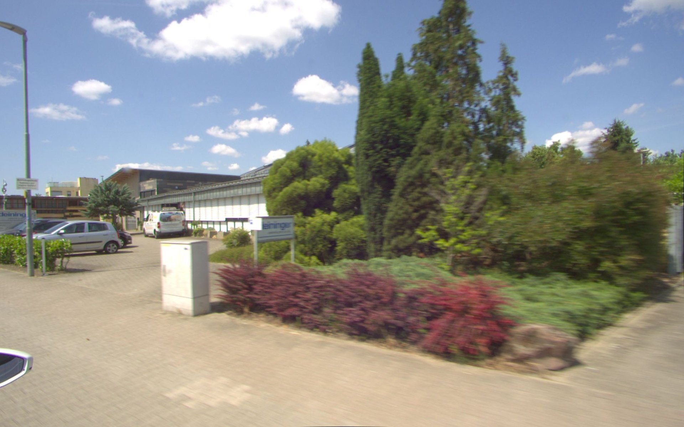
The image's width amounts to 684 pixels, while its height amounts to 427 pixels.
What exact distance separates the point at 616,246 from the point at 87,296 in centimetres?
963

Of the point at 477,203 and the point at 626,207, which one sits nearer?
the point at 626,207

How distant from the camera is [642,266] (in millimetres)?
5887

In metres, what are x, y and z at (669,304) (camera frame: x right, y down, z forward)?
(5.62, 1.40, 6.01)

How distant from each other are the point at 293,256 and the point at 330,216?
1514 mm

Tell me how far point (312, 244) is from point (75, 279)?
6.08 m

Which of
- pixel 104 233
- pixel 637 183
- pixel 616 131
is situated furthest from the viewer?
pixel 616 131

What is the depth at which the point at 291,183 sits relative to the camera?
9.93 meters

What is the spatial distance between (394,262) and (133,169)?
5904 cm

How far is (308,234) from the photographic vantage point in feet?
30.5

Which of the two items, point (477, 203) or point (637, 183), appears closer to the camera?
point (637, 183)

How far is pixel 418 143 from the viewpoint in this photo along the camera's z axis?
735 cm

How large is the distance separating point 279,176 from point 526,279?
21.7 feet

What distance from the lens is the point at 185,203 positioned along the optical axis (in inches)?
1128

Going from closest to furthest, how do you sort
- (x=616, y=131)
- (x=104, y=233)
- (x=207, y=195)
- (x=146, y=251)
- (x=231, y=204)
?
(x=104, y=233) < (x=146, y=251) < (x=231, y=204) < (x=207, y=195) < (x=616, y=131)

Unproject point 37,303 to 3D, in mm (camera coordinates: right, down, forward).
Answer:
(-5519, 1450, 6331)

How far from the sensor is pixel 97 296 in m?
6.84

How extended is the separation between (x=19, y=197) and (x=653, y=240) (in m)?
76.2

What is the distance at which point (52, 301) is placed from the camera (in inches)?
255

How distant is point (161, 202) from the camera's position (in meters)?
32.6

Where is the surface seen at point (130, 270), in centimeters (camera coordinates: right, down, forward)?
(-628, 145, 1037)

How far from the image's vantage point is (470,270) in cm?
672

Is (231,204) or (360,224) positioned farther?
(231,204)
